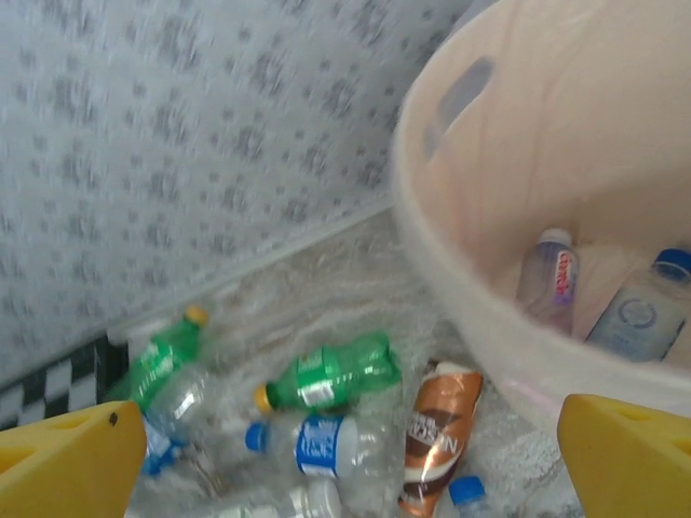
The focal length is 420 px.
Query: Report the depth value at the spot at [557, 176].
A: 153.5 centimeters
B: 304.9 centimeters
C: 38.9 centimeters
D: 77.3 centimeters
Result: C: 38.9 centimeters
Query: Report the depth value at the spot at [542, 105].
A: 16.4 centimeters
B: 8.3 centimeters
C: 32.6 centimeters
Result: C: 32.6 centimeters
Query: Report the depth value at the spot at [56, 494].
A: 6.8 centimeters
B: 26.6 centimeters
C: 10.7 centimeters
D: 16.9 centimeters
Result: A: 6.8 centimeters
